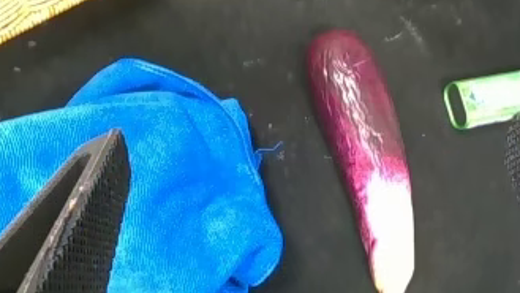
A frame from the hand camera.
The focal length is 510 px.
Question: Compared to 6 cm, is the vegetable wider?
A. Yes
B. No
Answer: B.

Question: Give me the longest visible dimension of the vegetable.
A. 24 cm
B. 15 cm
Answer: B.

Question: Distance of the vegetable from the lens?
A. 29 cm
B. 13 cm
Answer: A.

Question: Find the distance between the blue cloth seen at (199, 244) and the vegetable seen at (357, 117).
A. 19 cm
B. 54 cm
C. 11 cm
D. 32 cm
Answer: C.

